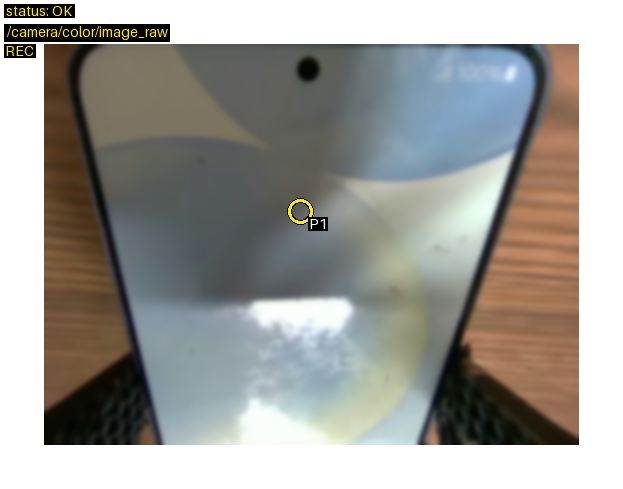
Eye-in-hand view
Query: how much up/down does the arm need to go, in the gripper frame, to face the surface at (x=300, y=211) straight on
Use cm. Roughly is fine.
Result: Up by 5 cm.
